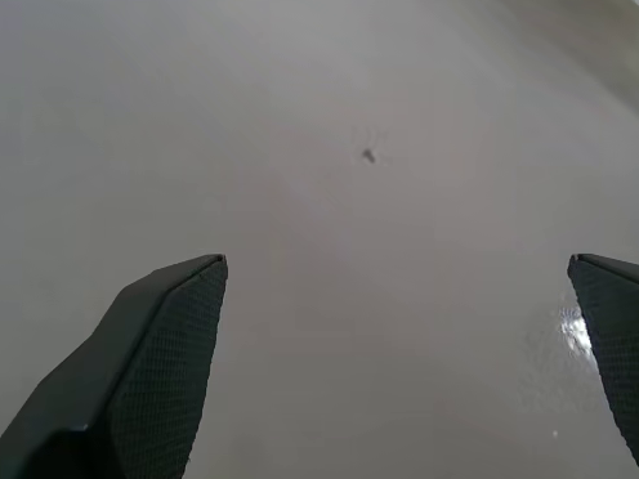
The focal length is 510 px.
Input: how far is it the point at x=104, y=368 to the point at x=164, y=343
(Unit: centimetres)
Output: 1 cm
Input: From the camera, how far is the point at x=104, y=368 in centimetres?
Output: 6 cm
Input: The point at x=164, y=343 or the point at x=378, y=139: which one is nearer the camera?
Output: The point at x=164, y=343
Input: The point at x=343, y=159 vs the point at x=615, y=135, which is nearer the lens?
Output: The point at x=343, y=159
Input: Pick the farther one: the point at x=423, y=173 or the point at x=594, y=97.
Output: The point at x=594, y=97
Input: distance the point at x=423, y=173 and the point at x=378, y=139
(Unit: centimetres)
Output: 3 cm
